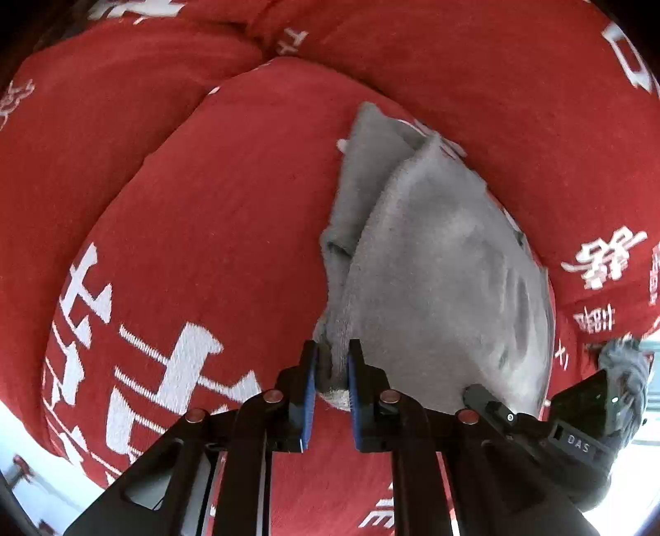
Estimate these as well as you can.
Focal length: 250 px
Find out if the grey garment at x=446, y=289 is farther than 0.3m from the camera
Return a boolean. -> False
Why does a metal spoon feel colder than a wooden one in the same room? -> Metal conducts heat away from your hand faster than wood does.
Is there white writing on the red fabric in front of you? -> Yes, there is
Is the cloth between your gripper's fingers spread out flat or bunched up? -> Bunched up and folded
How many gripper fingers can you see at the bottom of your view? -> Two
